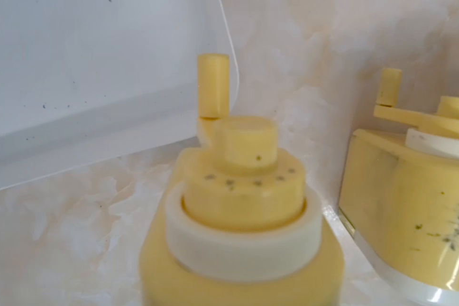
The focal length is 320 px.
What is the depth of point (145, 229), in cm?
22.1
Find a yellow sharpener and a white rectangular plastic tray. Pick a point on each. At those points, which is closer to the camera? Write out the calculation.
Yellow sharpener: pixel (423, 180), depth ≈ 13.4 cm
White rectangular plastic tray: pixel (8, 15), depth ≈ 19.1 cm
Comparison: 13.4 < 19.1
Closer to the camera: yellow sharpener
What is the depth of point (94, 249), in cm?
22.3
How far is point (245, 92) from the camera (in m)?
0.204
